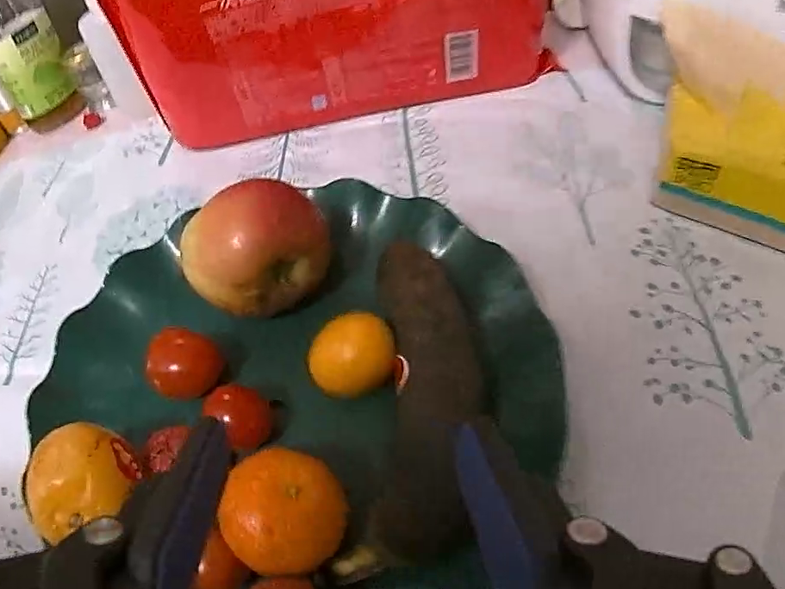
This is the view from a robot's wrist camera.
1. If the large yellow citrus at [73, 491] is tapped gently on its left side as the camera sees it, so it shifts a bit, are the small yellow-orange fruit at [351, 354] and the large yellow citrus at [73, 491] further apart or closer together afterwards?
closer together
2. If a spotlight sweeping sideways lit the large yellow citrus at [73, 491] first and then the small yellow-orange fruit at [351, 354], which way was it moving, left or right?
right
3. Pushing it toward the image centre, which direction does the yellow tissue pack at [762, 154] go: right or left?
left
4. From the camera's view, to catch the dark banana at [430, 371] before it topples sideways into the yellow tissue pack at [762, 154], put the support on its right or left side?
right
